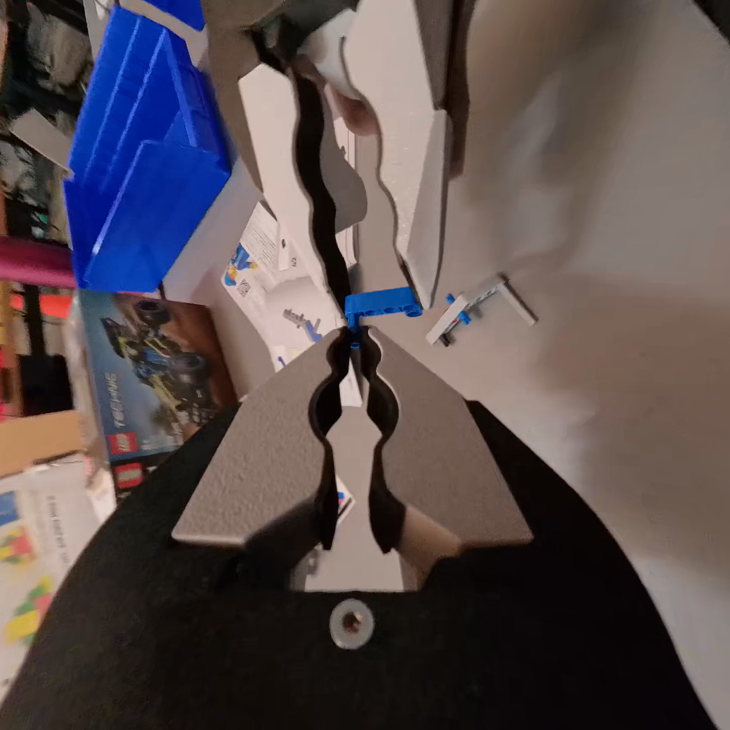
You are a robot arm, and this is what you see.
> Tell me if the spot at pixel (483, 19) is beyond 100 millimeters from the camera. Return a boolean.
true
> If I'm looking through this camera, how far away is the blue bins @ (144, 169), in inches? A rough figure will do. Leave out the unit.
15
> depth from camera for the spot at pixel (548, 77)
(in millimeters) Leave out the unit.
228
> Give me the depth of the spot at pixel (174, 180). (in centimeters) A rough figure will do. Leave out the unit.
42
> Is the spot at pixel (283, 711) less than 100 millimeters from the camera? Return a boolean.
true
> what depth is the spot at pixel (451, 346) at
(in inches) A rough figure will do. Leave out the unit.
10
